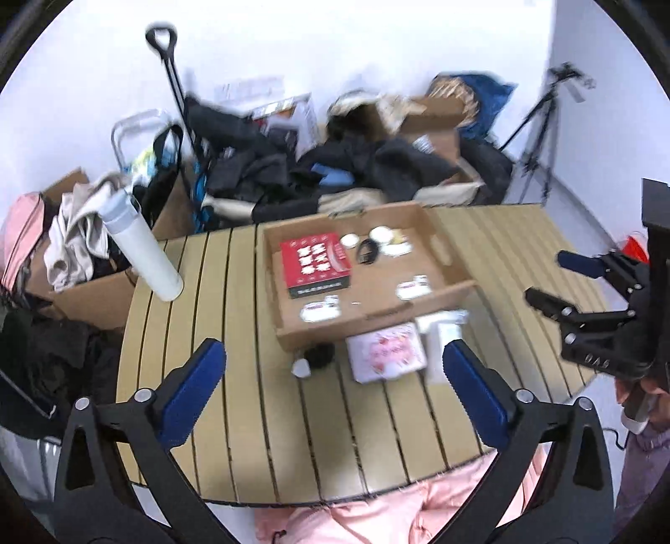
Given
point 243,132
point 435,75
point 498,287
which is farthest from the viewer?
point 435,75

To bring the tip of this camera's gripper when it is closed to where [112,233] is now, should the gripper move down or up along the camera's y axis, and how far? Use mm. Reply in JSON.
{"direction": "up", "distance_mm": 82}

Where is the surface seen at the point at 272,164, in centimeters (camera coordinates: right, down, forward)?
(-14.4, -24.4, 57.5)

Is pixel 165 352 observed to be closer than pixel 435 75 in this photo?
Yes

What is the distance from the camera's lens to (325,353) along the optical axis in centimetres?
34.9

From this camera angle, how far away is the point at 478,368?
0.08 meters

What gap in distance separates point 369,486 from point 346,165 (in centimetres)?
76.7

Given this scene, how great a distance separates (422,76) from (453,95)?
0.14 m

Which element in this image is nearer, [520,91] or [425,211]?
[425,211]

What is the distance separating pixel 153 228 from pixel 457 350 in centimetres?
68.2

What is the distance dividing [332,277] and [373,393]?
190 mm

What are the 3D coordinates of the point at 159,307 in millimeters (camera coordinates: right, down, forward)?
(-332, 80, 410)

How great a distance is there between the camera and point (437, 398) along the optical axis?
1.044ft

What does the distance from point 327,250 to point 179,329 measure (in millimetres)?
301

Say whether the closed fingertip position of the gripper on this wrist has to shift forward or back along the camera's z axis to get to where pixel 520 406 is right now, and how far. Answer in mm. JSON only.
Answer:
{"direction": "back", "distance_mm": 76}

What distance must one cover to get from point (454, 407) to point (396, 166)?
0.49 metres

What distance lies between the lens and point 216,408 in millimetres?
308

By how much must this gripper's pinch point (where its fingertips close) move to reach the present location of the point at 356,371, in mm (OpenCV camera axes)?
(33, 112, 205)

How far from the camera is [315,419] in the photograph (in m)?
0.31

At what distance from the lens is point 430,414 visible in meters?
0.30

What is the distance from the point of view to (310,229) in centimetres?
46.1

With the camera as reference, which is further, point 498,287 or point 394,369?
point 498,287

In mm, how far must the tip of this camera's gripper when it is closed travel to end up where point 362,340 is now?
246

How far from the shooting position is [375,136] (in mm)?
700

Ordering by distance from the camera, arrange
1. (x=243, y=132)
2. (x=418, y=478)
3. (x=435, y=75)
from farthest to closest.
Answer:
(x=435, y=75) → (x=243, y=132) → (x=418, y=478)

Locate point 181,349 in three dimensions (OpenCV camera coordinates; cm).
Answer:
(-25.2, 14.0, 36.3)

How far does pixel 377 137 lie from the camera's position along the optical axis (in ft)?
2.27
